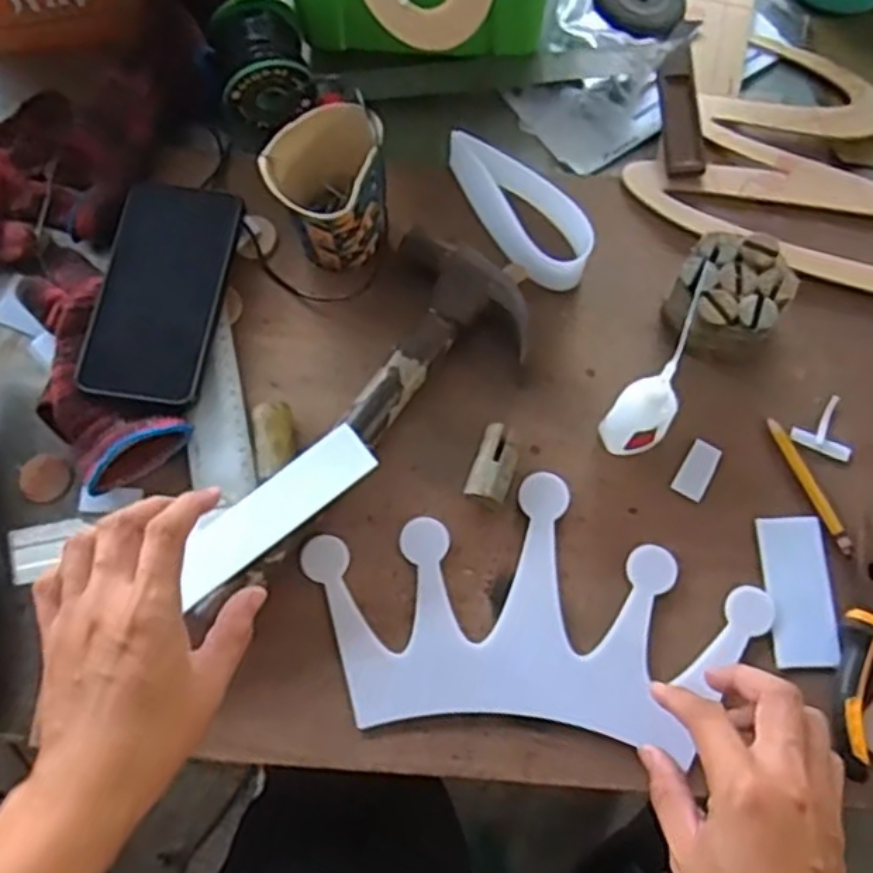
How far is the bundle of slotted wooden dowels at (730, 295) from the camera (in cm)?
57.7
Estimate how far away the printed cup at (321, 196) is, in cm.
57.9
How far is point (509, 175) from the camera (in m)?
0.596
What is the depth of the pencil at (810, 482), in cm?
56.0
